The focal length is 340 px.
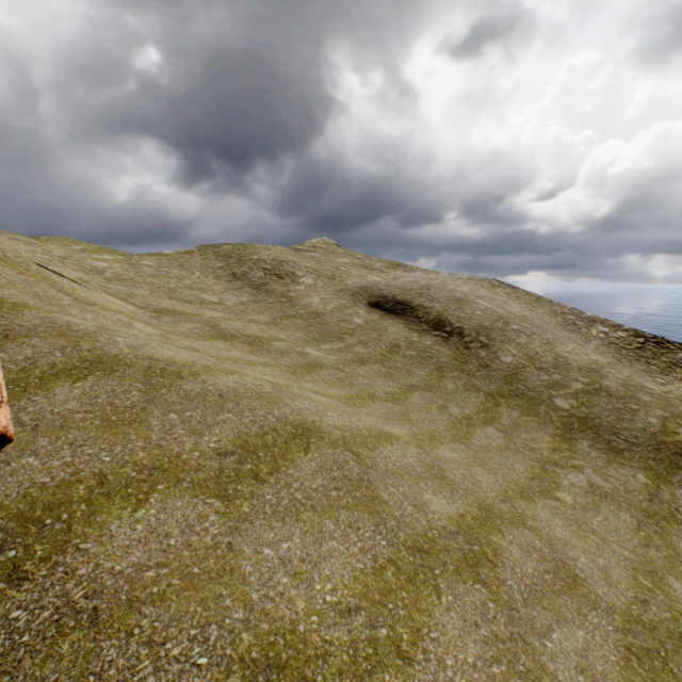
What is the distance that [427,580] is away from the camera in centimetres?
533

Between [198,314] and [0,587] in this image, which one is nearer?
[0,587]

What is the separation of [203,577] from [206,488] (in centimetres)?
141

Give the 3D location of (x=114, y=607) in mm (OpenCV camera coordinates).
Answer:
(-2394, 2822, 3605)

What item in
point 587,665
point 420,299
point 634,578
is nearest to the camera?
point 587,665

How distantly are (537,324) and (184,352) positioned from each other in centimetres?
2613

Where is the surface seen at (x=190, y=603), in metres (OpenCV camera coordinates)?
(-1.67, 2.91, 3.78)

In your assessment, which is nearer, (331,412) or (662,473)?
(331,412)

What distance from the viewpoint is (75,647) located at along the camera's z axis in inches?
130

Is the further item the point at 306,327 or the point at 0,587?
the point at 306,327

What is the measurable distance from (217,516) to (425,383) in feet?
44.8

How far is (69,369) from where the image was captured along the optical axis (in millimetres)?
6625

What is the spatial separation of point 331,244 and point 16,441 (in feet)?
189

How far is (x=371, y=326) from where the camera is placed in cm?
2236

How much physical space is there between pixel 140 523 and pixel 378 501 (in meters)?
3.96

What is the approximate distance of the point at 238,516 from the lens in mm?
5090

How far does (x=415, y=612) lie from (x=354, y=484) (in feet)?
7.44

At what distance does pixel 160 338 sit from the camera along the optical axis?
11438 mm

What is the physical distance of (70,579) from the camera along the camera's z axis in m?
3.73

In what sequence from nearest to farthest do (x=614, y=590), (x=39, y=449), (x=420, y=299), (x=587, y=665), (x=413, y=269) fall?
(x=39, y=449) < (x=587, y=665) < (x=614, y=590) < (x=420, y=299) < (x=413, y=269)

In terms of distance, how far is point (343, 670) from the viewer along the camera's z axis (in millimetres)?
3707

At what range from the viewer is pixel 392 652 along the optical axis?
4.08 metres

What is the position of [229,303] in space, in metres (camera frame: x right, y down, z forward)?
(-7.17, -2.44, 21.97)
